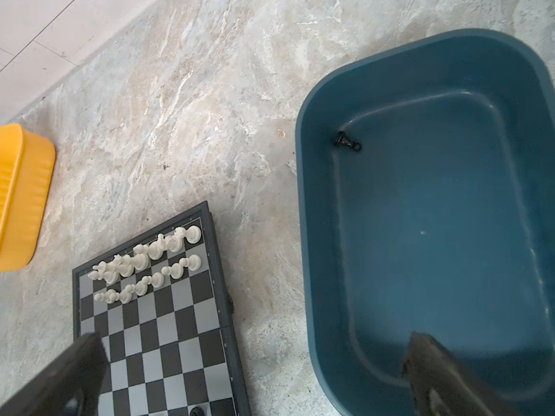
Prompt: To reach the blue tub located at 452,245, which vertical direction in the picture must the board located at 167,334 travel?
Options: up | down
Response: up

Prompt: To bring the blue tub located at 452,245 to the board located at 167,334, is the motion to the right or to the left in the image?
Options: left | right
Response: left

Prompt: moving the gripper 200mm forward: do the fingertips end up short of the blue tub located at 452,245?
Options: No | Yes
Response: No

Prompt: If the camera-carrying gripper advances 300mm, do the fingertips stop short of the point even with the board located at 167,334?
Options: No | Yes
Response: No

